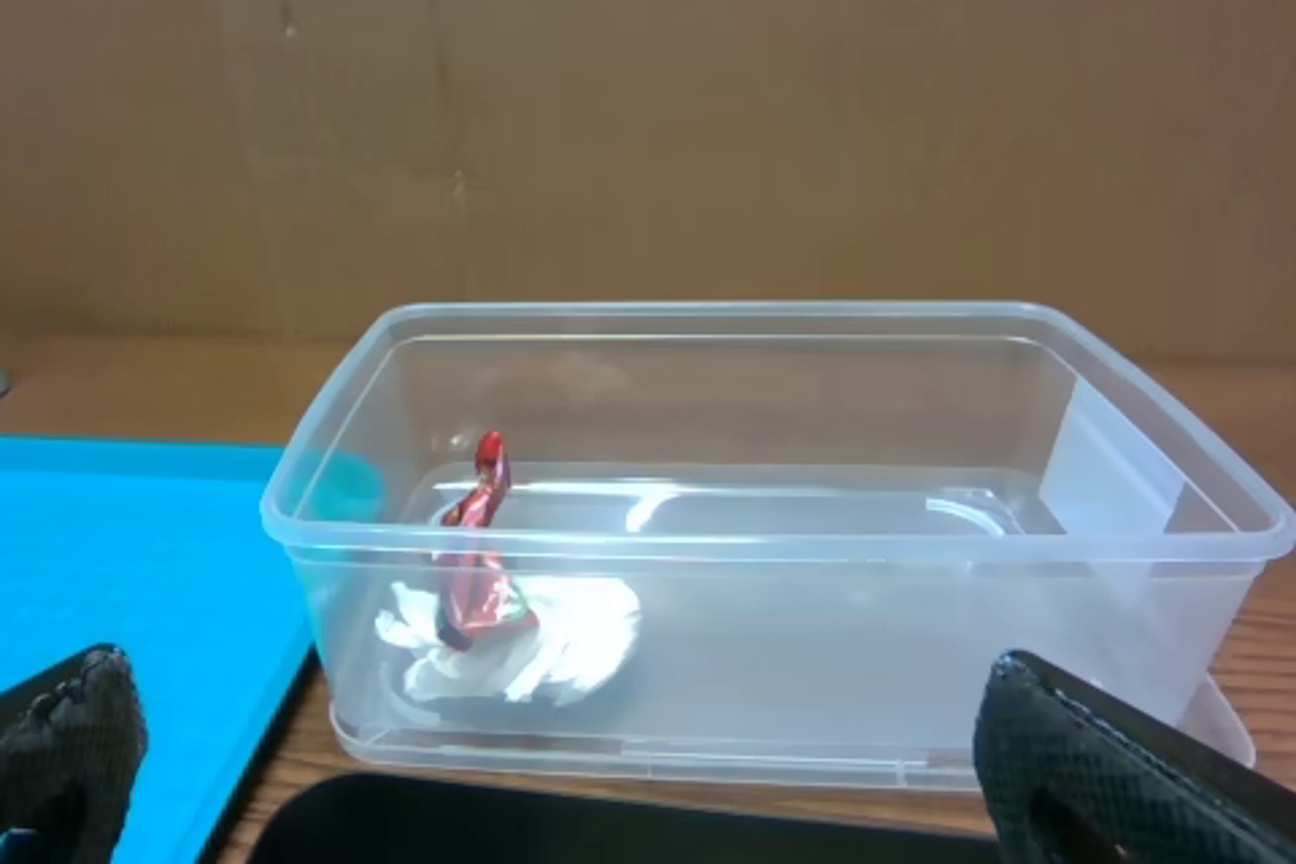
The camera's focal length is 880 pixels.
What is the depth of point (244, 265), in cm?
65.4
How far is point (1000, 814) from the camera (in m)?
0.090
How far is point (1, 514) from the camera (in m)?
0.461
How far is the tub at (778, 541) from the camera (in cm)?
25.3
